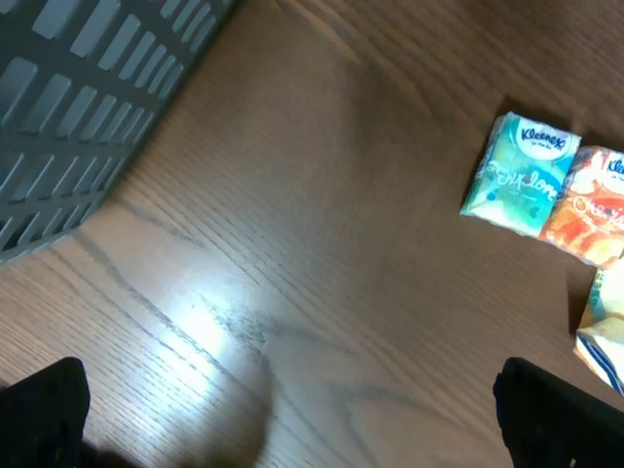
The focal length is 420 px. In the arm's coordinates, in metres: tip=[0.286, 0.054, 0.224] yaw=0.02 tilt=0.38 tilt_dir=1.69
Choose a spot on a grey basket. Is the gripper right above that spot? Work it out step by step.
Grey basket: at (22, 86)
Where the gripper would land: (297, 255)
Offset right in the image ≈ -0.098 m
Offset up in the image ≈ 0.082 m
Image right, in the arm's axes = (cos(yaw), sin(yaw)) = (cos(0.02), sin(0.02)) = (1.000, 0.020)
Image up, in the arm's axes = (-sin(yaw), cos(yaw)) = (-0.020, 1.000)
Move = offset right × image right + offset up × image up = -0.098 × (1.000, 0.020) + 0.082 × (-0.020, 1.000) = (-0.100, 0.080) m
Goal = tip + move = (0.286, 0.054) + (-0.100, 0.080) = (0.186, 0.134) m
Length of the move = √((-0.100)² + 0.080²) = 0.128 m
Lined up (within 0.02 m)? 0.128 ≥ 0.02, so no
